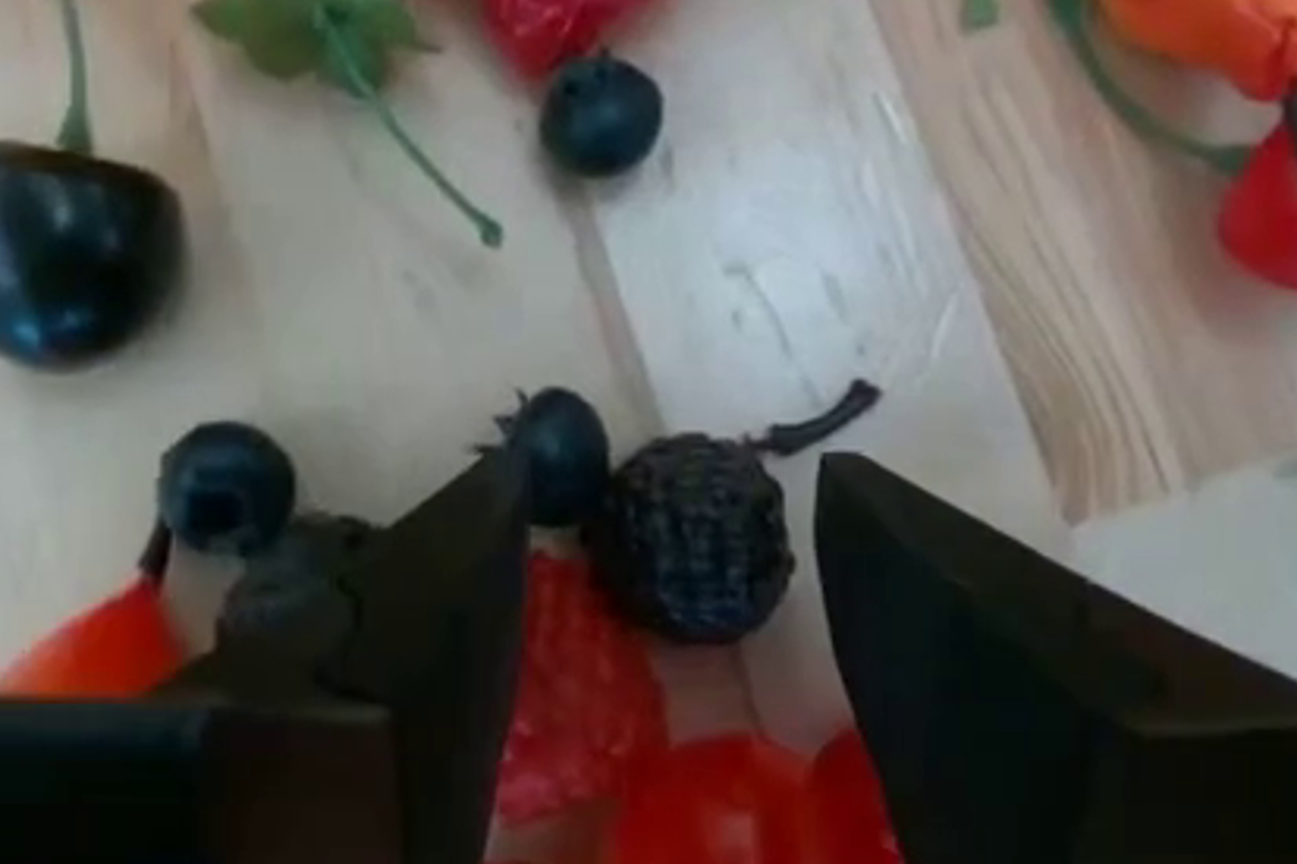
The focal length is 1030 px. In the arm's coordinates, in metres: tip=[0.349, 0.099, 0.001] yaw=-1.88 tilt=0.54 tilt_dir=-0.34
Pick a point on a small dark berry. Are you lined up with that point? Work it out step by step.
Small dark berry: pixel (224, 469)
Spot straight below the gripper: (671, 492)
Gap right in the picture ≈ -0.049 m
Gap up in the picture ≈ 0.003 m
Picture right, in the arm's axes = (cos(yaw), sin(yaw)) = (cos(-1.88), sin(-1.88)) = (-0.304, -0.953)
Picture up, in the arm's axes = (-sin(yaw), cos(yaw)) = (0.953, -0.304)
Move = gap right * picture right + gap up * picture up = -0.049 * (-0.304, -0.953) + 0.003 * (0.953, -0.304) = (0.018, 0.046) m
Goal = tip + move = (0.349, 0.099) + (0.018, 0.046) = (0.367, 0.145) m
Length of the move = sqrt(0.018^2 + 0.046^2) = 0.049 m
Lined up (within 0.02 m)? 0.049 >= 0.02, so no
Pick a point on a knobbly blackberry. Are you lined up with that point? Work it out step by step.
Knobbly blackberry: pixel (686, 532)
Spot straight below the gripper: (671, 492)
Gap right in the picture ≈ 0.001 m
Gap up in the picture ≈ -0.004 m
Picture right, in the arm's axes = (cos(yaw), sin(yaw)) = (cos(-1.88), sin(-1.88)) = (-0.304, -0.953)
Picture up, in the arm's axes = (-sin(yaw), cos(yaw)) = (0.953, -0.304)
Move = gap right * picture right + gap up * picture up = 0.001 * (-0.304, -0.953) + (-0.004) * (0.953, -0.304) = (-0.004, 0.000) m
Goal = tip + move = (0.349, 0.099) + (-0.004, 0.000) = (0.345, 0.099) m
Length of the move = sqrt((-0.004)^2 + 0.000^2) = 0.004 m
Lined up (within 0.02 m)? 0.004 < 0.02, so yes
